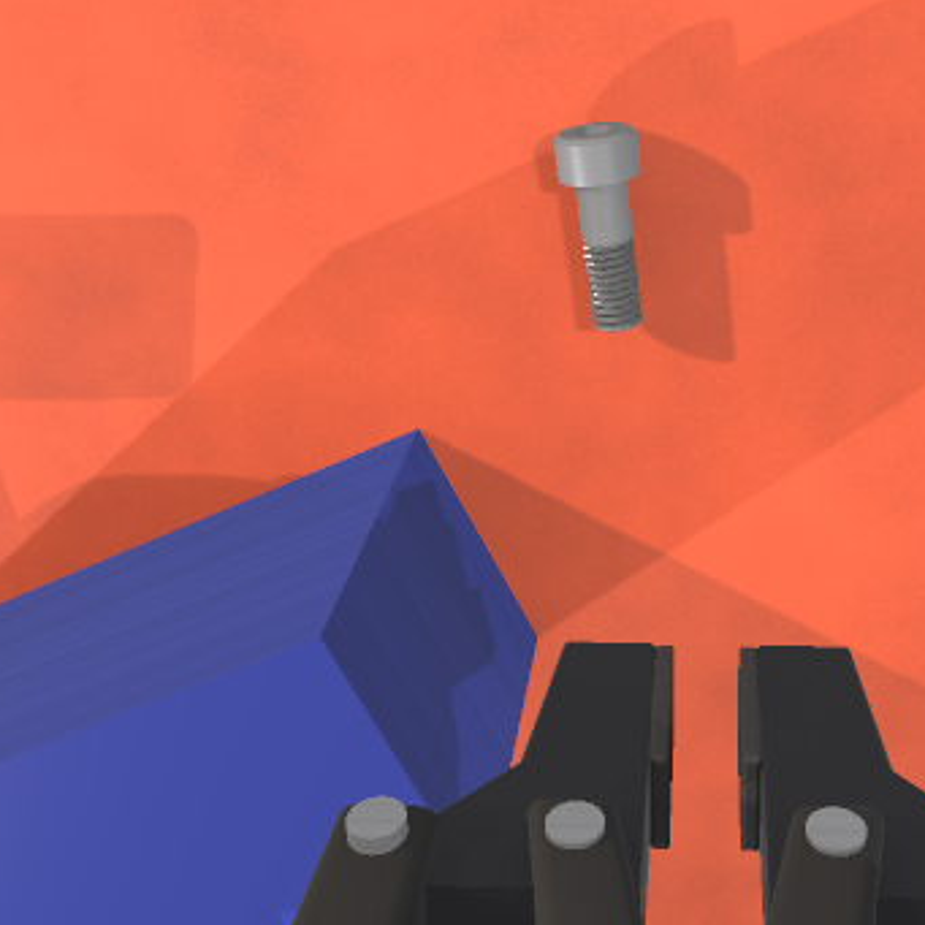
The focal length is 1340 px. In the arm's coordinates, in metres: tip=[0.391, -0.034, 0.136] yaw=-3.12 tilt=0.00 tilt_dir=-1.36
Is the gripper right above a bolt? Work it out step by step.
Bolt: pixel (606, 215)
Going straight down, the gripper lands at: (709, 239)
Offset right in the picture ≈ -0.020 m
Offset up in the picture ≈ 0.007 m
Picture right, in the arm's axes = (cos(yaw), sin(yaw)) = (cos(-3.12), sin(-3.12)) = (-1.000, -0.022)
Picture up, in the arm's axes = (-sin(yaw), cos(yaw)) = (0.022, -1.000)
Move = offset right × picture right + offset up × picture up = -0.020 × (-1.000, -0.022) + 0.007 × (0.022, -1.000) = (0.020, -0.007) m
Goal = tip + move = (0.391, -0.034) + (0.020, -0.007) = (0.411, -0.041) m
Length of the move = √(0.020² + (-0.007)²) = 0.021 m
Lined up (within 0.02 m)? 0.021 ≥ 0.02, so no
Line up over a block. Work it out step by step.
Block: pixel (169, 728)
Going straight down, the gripper lands at: (709, 239)
Offset right in the picture ≈ -0.086 m
Offset up in the picture ≈ -0.060 m
Picture right, in the arm's axes = (cos(yaw), sin(yaw)) = (cos(-3.12), sin(-3.12)) = (-1.000, -0.022)
Picture up, in the arm's axes = (-sin(yaw), cos(yaw)) = (0.022, -1.000)
Move = offset right × picture right + offset up × picture up = -0.086 × (-1.000, -0.022) + (-0.060) × (0.022, -1.000) = (0.085, 0.062) m
Goal = tip + move = (0.391, -0.034) + (0.085, 0.062) = (0.476, 0.028) m
Length of the move = √(0.085² + 0.062²) = 0.105 m
Lined up before moving (within 0.02 m)? 0.105 ≥ 0.02, so no
